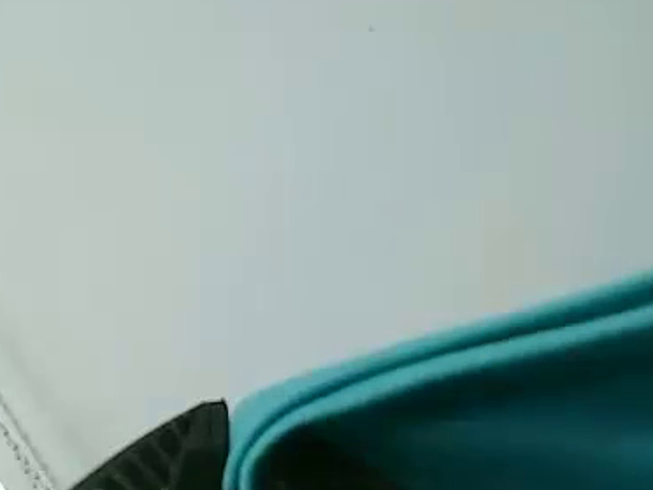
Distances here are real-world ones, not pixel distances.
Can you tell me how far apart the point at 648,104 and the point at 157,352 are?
35.7 centimetres

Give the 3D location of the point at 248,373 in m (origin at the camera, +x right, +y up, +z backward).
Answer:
(-0.054, -0.089, -0.547)

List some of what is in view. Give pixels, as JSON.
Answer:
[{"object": "teal shirt", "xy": [566, 443]}]

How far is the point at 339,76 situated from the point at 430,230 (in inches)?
4.47

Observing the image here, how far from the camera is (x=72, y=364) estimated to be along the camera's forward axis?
0.591 meters

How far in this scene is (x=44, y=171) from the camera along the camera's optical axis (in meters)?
0.583

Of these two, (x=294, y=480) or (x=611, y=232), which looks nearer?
(x=294, y=480)

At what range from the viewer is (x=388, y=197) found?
0.506 m

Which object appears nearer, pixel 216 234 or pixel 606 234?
pixel 606 234

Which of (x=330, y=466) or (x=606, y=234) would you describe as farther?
(x=606, y=234)

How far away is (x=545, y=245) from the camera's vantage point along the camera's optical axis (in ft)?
1.569

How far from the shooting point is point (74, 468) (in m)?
0.598

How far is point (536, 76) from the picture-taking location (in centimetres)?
47.3

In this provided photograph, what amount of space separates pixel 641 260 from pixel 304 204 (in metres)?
0.205

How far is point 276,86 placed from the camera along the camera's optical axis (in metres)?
0.522

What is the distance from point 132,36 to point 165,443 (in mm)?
480

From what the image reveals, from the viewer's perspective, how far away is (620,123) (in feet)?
1.515

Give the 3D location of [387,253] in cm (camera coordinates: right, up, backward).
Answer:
(3.9, -0.6, -50.9)
